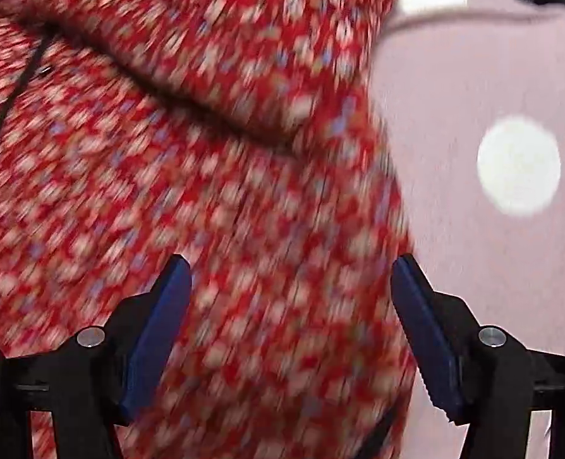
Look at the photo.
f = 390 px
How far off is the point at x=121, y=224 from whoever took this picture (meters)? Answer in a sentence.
The point at x=121, y=224 sits 0.198 m from the camera.

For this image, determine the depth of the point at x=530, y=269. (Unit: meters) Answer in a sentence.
In camera coordinates, the point at x=530, y=269 has a depth of 0.210 m.

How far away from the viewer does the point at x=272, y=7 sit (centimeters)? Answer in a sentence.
The point at x=272, y=7 sits 19.3 cm from the camera.

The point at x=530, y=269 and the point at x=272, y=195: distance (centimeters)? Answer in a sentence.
Taking depth into account, the point at x=530, y=269 and the point at x=272, y=195 are 16.7 cm apart.

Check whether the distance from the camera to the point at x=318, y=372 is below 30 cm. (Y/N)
Y.

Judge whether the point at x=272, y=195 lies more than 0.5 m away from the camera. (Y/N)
N.

